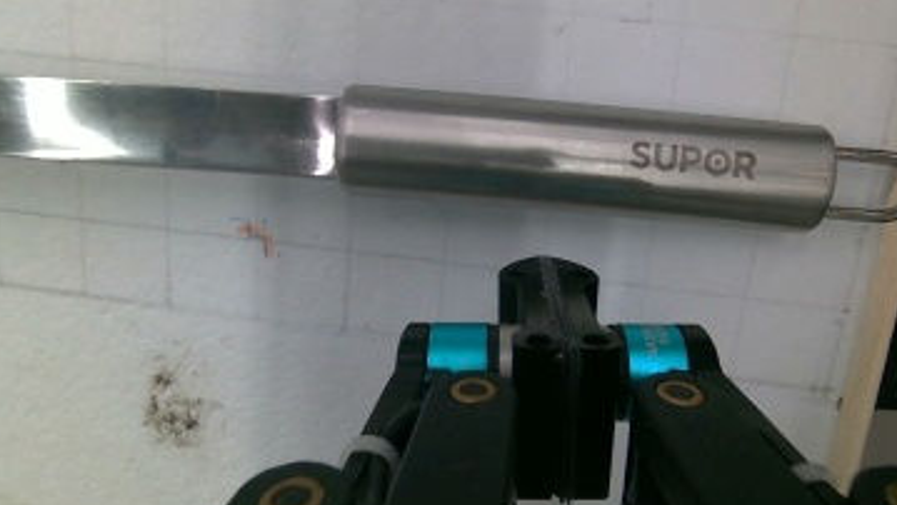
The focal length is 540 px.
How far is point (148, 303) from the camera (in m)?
0.143
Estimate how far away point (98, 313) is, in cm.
14.5
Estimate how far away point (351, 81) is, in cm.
12.7
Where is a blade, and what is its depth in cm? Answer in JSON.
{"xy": [38, 118], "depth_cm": 11.4}
